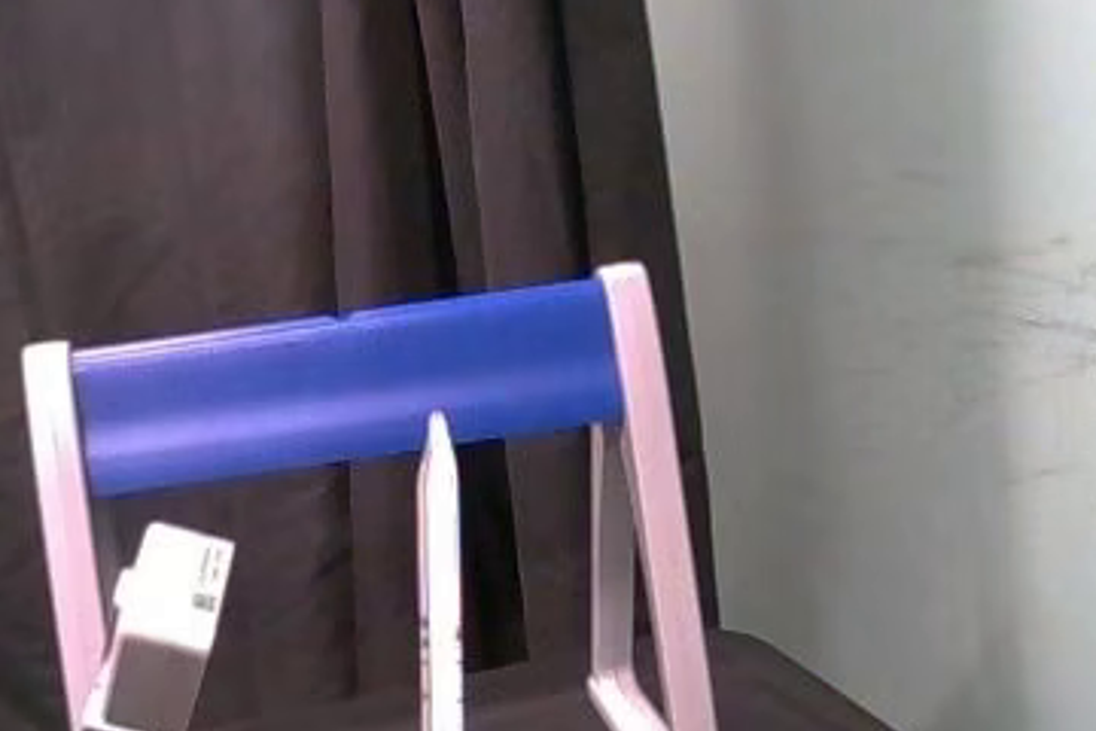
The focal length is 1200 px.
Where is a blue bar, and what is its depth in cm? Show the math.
Location: (330, 388)
Edge pixels: (84, 425), (614, 349)
Apparent size = √((614 - 84)² + (425 - 349)²) = 535 px
Actual size ≈ 25.6 cm
Distance from the camera = focal length × actual size / apparent size = 1200 × 25.6 / 535 = 57.4 cm
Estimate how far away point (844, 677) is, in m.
1.235
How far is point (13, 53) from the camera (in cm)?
121.2
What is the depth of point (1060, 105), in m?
0.818
